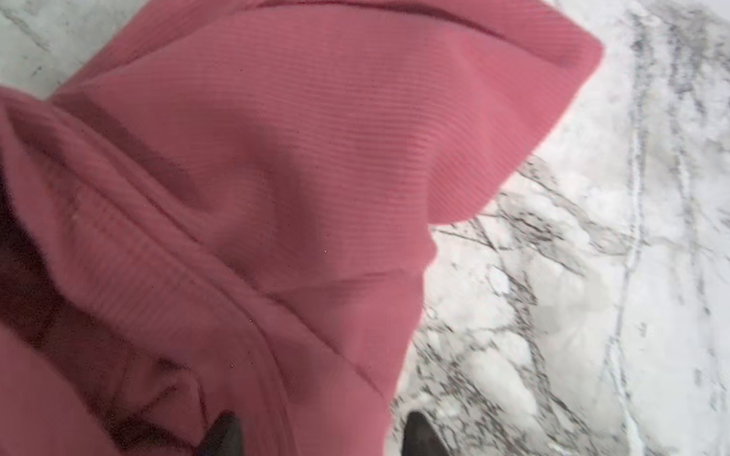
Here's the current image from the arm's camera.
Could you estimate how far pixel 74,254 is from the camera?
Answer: 8.8 centimetres
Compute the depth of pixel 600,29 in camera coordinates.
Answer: 22.8 centimetres
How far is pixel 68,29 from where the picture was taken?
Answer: 13.5 centimetres
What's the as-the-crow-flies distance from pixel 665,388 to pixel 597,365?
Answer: 3.7 centimetres
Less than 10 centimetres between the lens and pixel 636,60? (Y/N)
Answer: N
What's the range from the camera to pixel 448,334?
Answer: 17.8 centimetres
